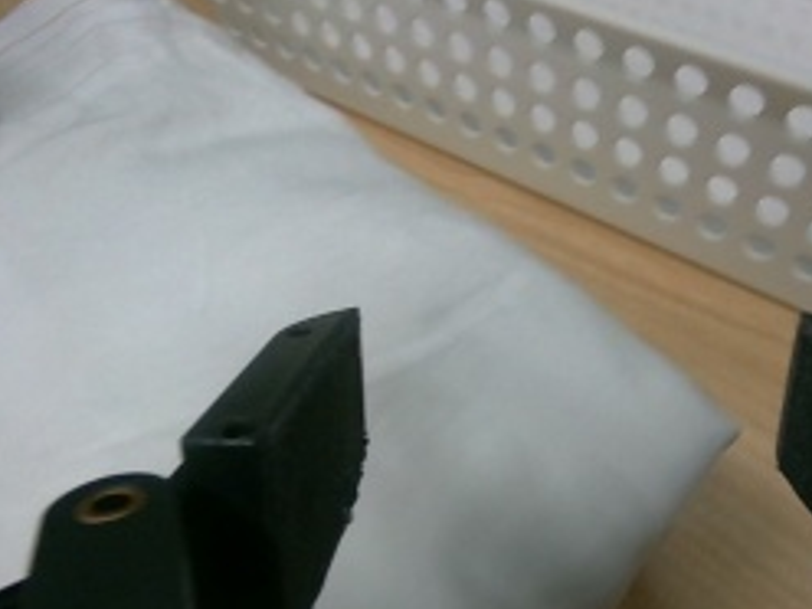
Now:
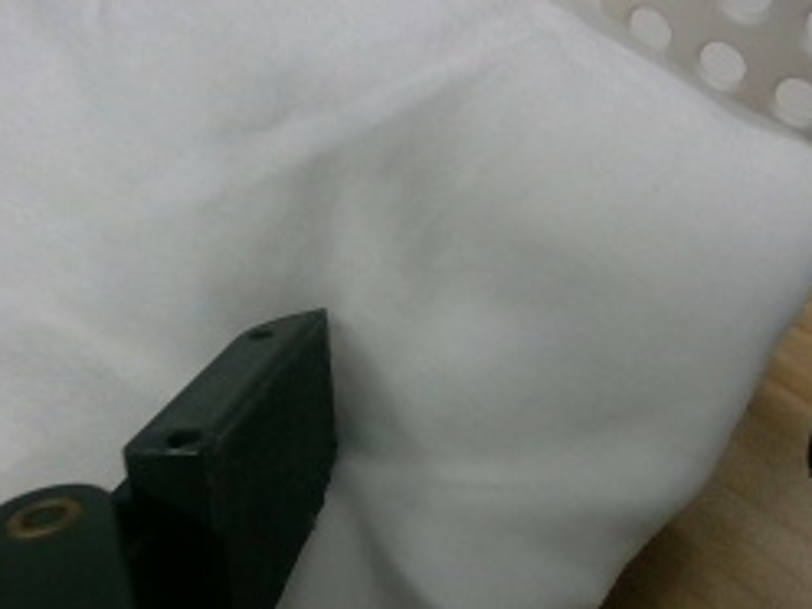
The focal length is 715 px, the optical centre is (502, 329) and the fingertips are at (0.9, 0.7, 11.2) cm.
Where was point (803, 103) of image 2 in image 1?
[776, 211]
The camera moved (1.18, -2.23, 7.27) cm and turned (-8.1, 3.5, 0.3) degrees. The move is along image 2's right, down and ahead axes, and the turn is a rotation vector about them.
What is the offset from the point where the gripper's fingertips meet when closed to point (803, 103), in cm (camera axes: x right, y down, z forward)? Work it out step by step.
Same point in image 1: (776, 211)
Lens distortion: small
Without the rotation = (776, 211) rotated by (8.1, -3.5, -0.3) degrees = (734, 106)
Parallax in x = 734 − 803 = -69 px
Pixels from centre = 734 − 502 = 232 px
Depth = (focal length × move right − pixels from centre × move ahead) / parallax = (715 × 1.18 − 232 × 7.27) / (-69) = (843.7 − 1686.64) / (-69) = -842.94 / (-69) = 12.2 cm
Right of the camera = (x − centre x) × depth / focal length = (803 − 502) × 12.2 / 715 = 5.1 cm
Down from the camera = (y − centre y) × depth / focal length = (103 − 329) × 12.2 / 715 = -3.9 cm
Offset = (right, down, depth) − fingertips = (5.1, -3.9, 12.2) − (0.9, 0.7, 11.2) = (4.2, -4.6, 1.0) cm
Between the fingers? no
